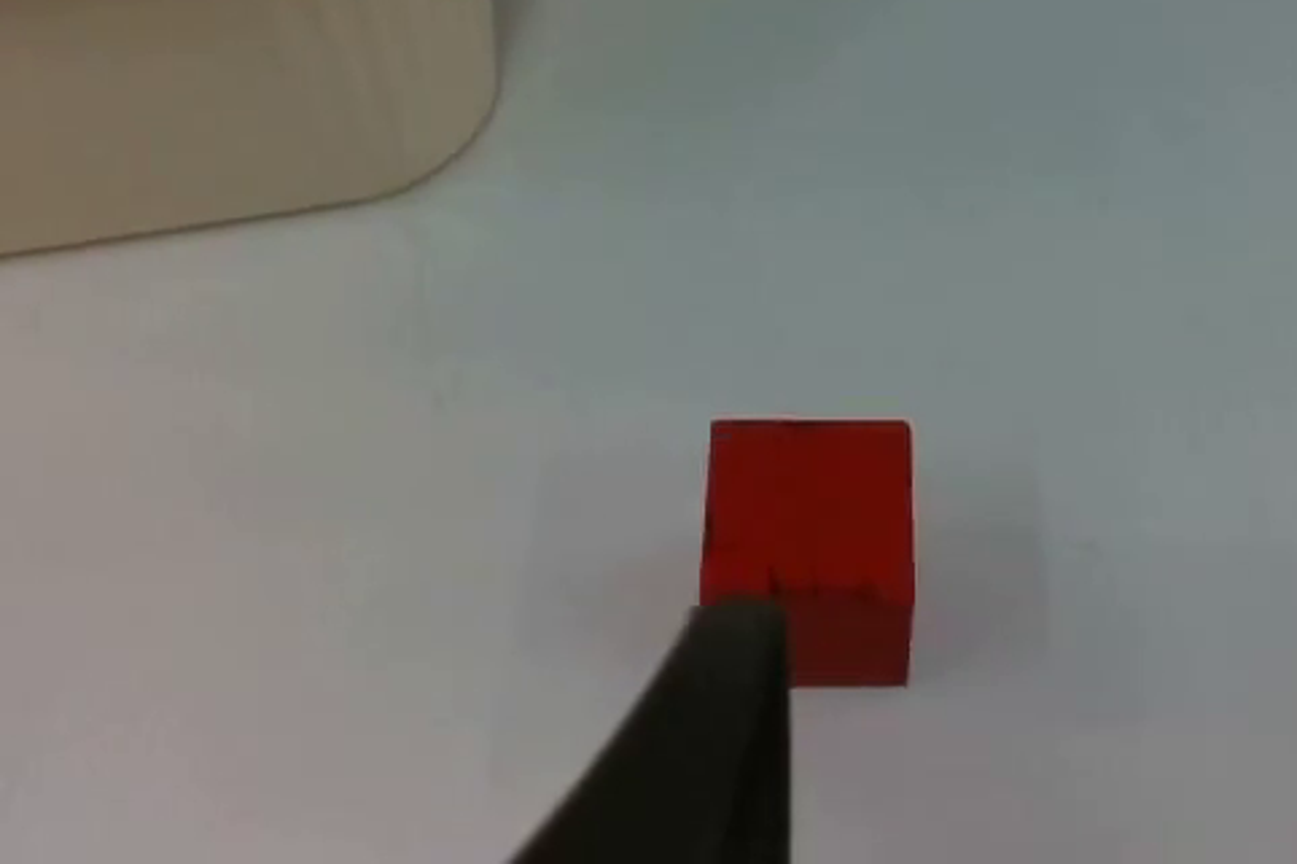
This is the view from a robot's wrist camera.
The breadth of the red block is about 5cm.
